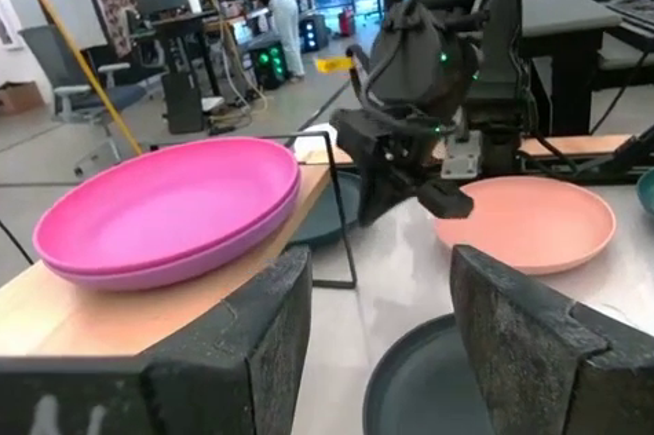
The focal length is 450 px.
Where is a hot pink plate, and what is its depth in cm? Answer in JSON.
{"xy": [182, 197], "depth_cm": 37.1}
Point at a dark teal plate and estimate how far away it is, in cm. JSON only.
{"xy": [317, 233], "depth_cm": 58.5}
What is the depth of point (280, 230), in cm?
32.9
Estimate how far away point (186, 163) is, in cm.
40.3
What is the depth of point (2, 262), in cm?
243.6
